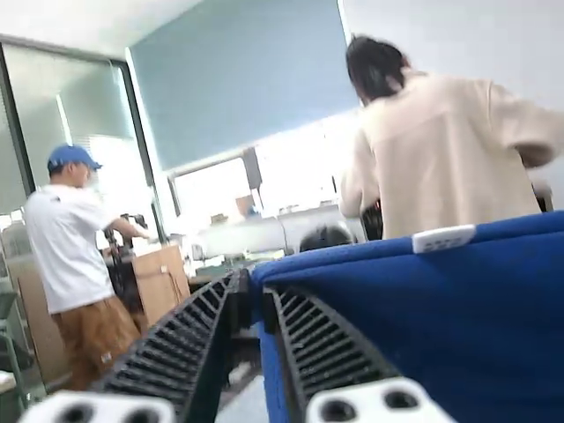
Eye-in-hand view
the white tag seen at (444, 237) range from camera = 13cm
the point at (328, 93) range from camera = 247cm
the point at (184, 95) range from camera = 309cm
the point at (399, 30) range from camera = 208cm
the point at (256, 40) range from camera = 272cm
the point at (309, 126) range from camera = 255cm
